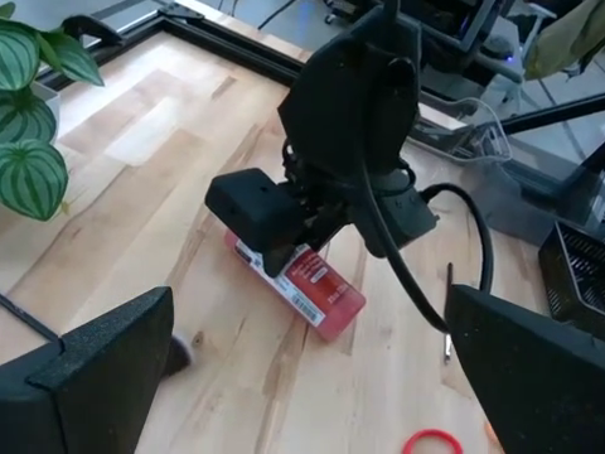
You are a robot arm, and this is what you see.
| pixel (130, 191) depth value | 15.5 in |
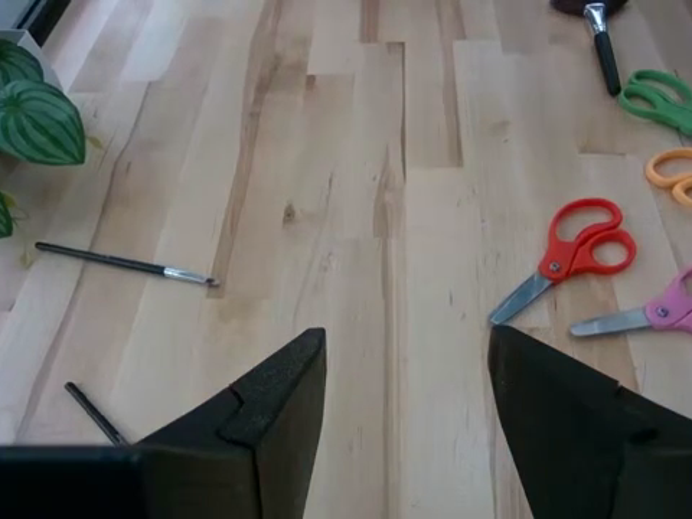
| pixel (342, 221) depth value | 13.0 in |
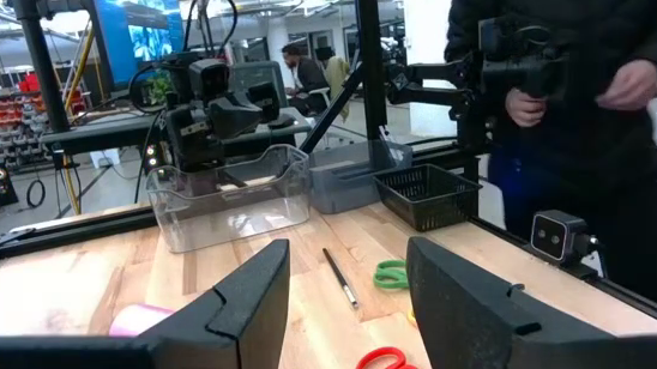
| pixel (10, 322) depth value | 17.5 in |
